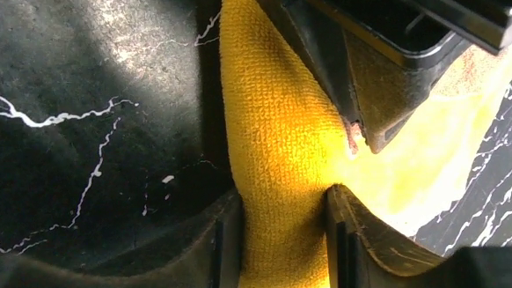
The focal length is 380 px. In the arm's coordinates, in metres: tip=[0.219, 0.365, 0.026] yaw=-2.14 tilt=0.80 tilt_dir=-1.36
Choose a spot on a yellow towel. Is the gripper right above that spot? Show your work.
Yellow towel: pixel (288, 151)
Spot straight below the gripper: (285, 192)
Offset right in the picture ≈ -0.006 m
Offset up in the picture ≈ 0.023 m
Picture right, in the arm's axes = (cos(yaw), sin(yaw)) = (cos(-2.14), sin(-2.14)) = (-0.539, -0.842)
Picture up, in the arm's axes = (-sin(yaw), cos(yaw)) = (0.842, -0.539)
Move = offset right × picture right + offset up × picture up = -0.006 × (-0.539, -0.842) + 0.023 × (0.842, -0.539) = (0.023, -0.007) m
New position = tip + move = (0.219, 0.365) + (0.023, -0.007) = (0.242, 0.358) m
Length of the move = √(0.023² + (-0.007)²) = 0.024 m
Lined up (within 0.02 m)? 0.024 ≥ 0.02, so no
